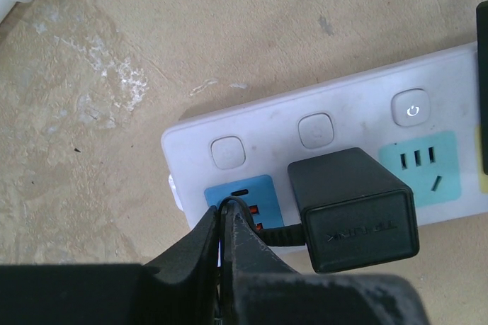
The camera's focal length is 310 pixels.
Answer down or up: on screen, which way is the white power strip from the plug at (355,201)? Up.
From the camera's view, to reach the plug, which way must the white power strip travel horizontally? Right.
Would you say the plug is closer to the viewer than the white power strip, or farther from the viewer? Closer.
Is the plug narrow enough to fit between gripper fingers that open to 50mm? Yes.
